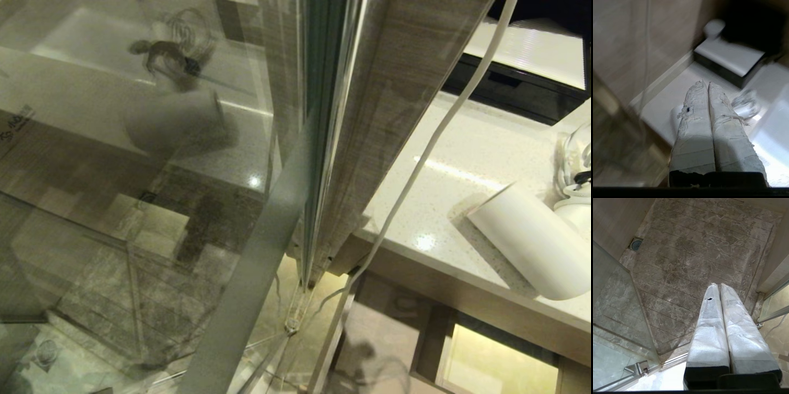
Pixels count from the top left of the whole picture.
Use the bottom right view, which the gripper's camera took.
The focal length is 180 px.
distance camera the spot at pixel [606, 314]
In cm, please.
About 103.2 centimetres
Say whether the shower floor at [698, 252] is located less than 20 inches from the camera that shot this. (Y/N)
N
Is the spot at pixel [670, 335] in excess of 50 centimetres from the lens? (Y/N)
Y
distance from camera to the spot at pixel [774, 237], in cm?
About 106.2 centimetres
